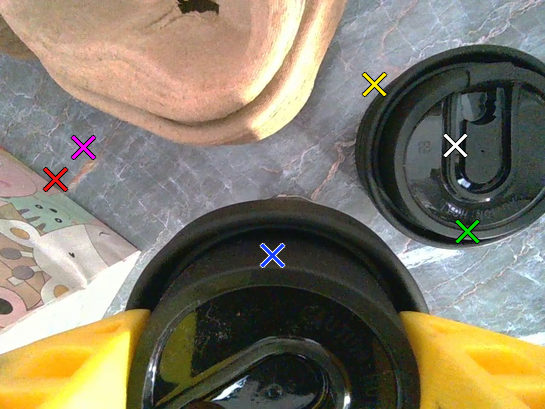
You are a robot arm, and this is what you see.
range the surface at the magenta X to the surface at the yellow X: 18.1 centimeters
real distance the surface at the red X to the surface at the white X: 23.6 centimeters
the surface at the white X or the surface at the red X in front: The surface at the white X
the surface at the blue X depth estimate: 7.6 centimeters
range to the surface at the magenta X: 21.2 centimeters
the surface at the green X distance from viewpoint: 14.2 centimeters
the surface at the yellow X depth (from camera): 17.8 centimeters
